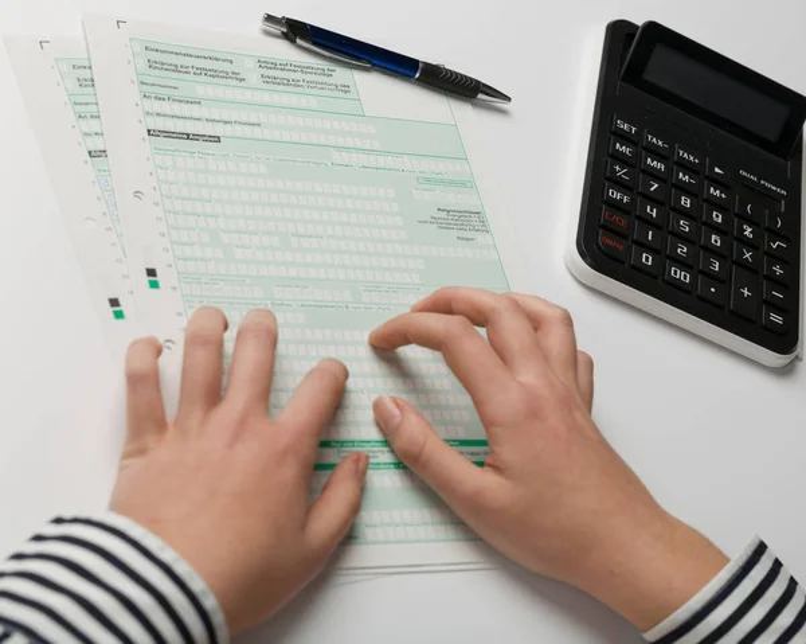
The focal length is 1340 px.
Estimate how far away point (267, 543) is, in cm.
54.1
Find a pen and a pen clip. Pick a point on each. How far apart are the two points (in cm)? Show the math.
Pen: at (382, 59), depth ≈ 71.9 cm
Pen clip: at (335, 55), depth ≈ 71.3 cm
Difference across the image ≈ 2.5 cm
Depth difference = 71.9 − 71.3 = 0.6 cm
Distance = √(difference across the image² + depth difference²) = √(2.5² + 0.6²) = 2.6 cm
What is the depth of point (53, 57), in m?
0.643
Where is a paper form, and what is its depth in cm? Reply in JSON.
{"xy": [302, 234], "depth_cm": 64.4}
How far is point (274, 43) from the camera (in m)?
0.704
